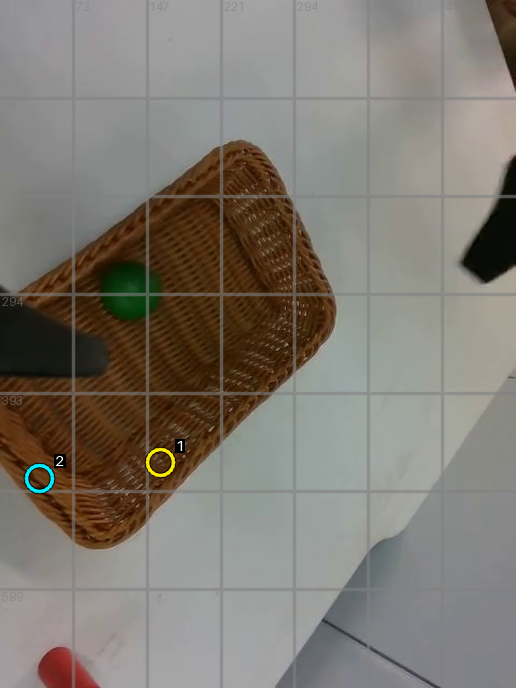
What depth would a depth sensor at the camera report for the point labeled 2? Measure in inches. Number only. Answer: 17.1
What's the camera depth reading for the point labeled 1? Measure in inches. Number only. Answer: 20.2
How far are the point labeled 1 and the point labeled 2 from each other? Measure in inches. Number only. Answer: 4.2
